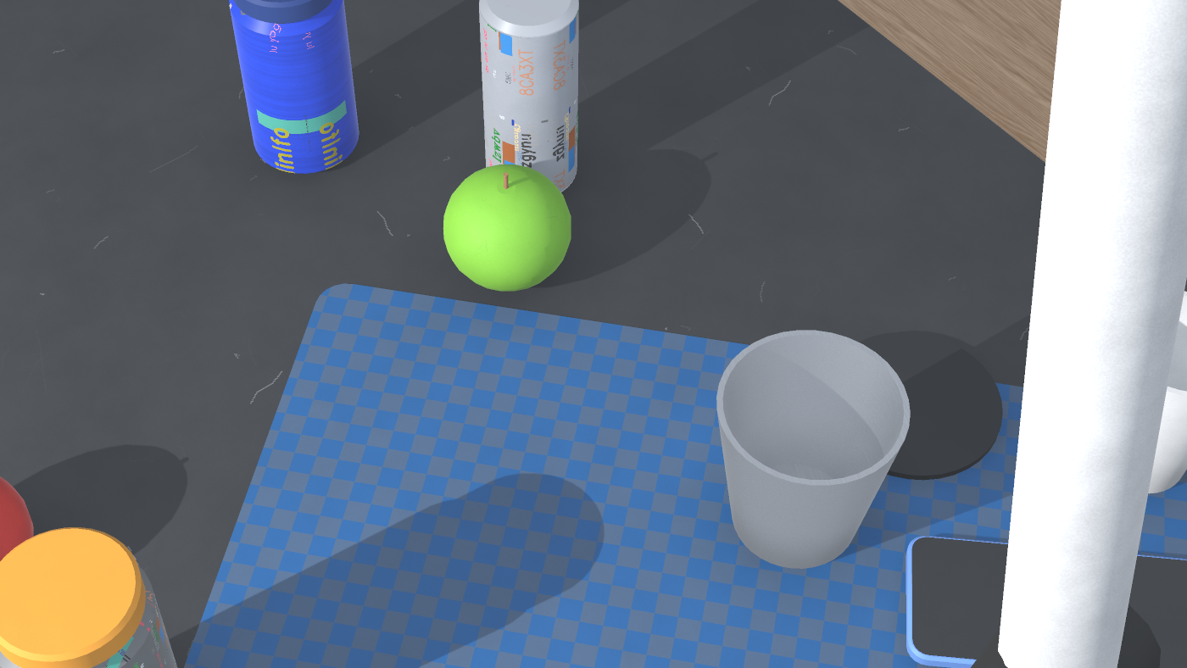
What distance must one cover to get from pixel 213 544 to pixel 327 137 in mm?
259

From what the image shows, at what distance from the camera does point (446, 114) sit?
45.45 inches

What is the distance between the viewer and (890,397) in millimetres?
921

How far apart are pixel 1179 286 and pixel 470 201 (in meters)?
0.522

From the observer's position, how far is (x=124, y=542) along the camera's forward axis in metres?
0.963

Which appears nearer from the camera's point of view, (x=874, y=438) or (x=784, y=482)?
(x=784, y=482)

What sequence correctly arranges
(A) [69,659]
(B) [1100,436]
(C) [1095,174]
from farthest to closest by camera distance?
1. (A) [69,659]
2. (B) [1100,436]
3. (C) [1095,174]

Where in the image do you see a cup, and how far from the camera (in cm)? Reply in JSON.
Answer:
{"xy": [810, 434], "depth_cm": 97.7}

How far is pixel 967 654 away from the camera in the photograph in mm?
920

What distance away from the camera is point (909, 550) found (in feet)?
3.140

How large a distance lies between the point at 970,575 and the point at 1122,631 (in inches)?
9.83

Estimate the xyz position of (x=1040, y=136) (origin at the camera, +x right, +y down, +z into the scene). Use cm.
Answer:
(54.9, -24.3, 236.6)

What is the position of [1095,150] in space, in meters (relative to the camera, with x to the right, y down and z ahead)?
(0.137, -0.050, 0.525)

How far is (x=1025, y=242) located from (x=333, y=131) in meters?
0.399

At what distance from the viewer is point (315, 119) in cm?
108.4

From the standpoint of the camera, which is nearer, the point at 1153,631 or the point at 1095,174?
the point at 1095,174

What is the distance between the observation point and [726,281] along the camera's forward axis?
107.5 centimetres

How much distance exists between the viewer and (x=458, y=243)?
3.387 ft
